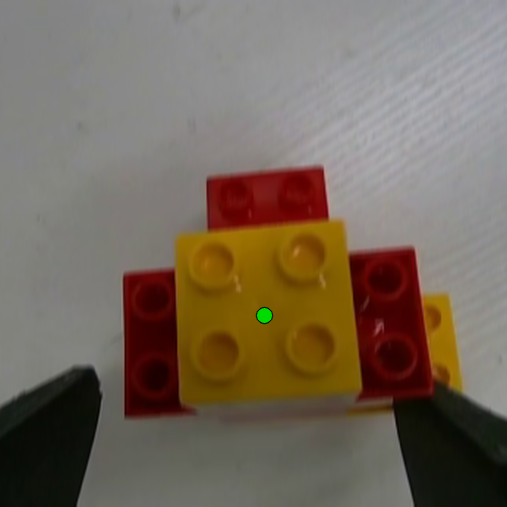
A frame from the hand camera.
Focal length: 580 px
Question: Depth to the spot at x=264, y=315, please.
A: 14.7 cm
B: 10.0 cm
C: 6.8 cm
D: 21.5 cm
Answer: B

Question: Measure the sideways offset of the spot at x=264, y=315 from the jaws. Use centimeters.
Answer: right by 0.6 cm

